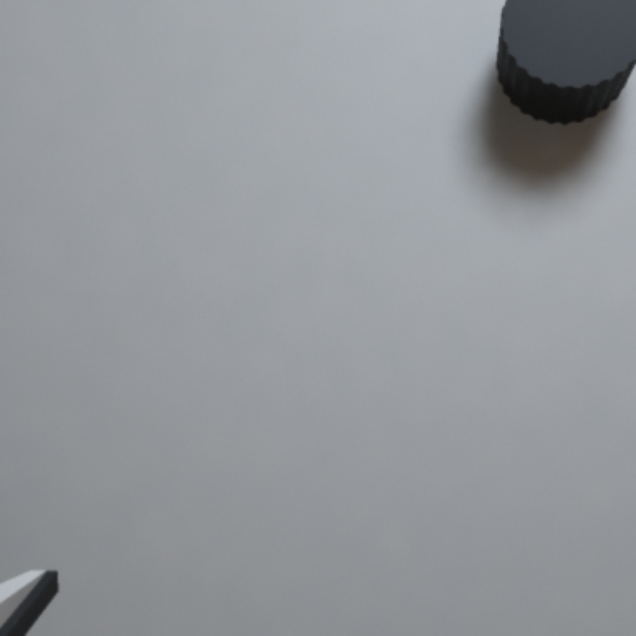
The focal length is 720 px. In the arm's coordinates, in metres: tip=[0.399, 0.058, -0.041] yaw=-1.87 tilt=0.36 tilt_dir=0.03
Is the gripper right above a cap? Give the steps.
Cap: pixel (568, 55)
Where the gripper would land: (386, 548)
Error right in the picture ≈ 0.041 m
Error up in the picture ≈ 0.111 m
Picture right, in the arm's axes = (cos(yaw), sin(yaw)) = (cos(-1.87), sin(-1.87)) = (-0.295, -0.956)
Picture up, in the arm's axes = (-sin(yaw), cos(yaw)) = (0.956, -0.295)
Move = error right × picture right + error up × picture up = 0.041 × (-0.295, -0.956) + 0.111 × (0.956, -0.295) = (0.094, -0.072) m
Target = tip + move = (0.399, 0.058) + (0.094, -0.072) = (0.493, -0.014) m
Length of the move = √(0.094² + (-0.072)²) = 0.118 m
Lined up (within 0.02 m)? 0.118 ≥ 0.02, so no
